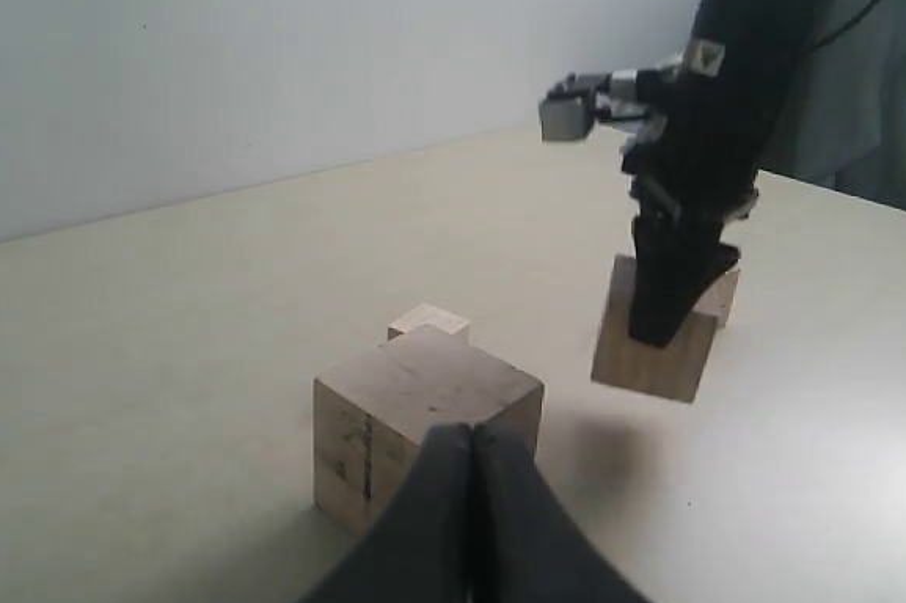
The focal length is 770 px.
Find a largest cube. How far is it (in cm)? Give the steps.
Location: (377, 402)
Endpoints: (314, 464), (517, 370)
Size in the image = √((517 - 314)² + (464 - 370)²) = 224 px
True size ≈ 11.3 cm
Depth = focal length × true size / size in the image = 770 × 11.3 / 224 = 38.8 cm
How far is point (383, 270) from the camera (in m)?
0.649
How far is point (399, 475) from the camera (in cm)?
34.6
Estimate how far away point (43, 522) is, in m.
0.383
